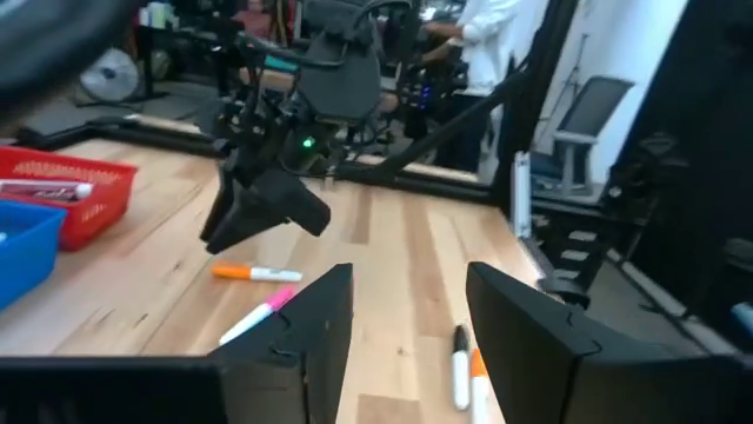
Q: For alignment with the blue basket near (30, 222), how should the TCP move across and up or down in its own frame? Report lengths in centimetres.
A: It's 30.8 cm left and 5.9 cm down.
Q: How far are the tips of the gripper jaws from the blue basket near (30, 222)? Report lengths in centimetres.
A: About 37.4 cm straight-line.
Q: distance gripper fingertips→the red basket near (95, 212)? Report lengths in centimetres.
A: About 40.0 cm straight-line.
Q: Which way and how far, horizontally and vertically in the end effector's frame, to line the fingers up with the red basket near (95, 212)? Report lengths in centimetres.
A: You'd move 29.6 cm left and 7.1 cm down.
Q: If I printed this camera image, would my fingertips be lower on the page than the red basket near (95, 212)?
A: Yes.
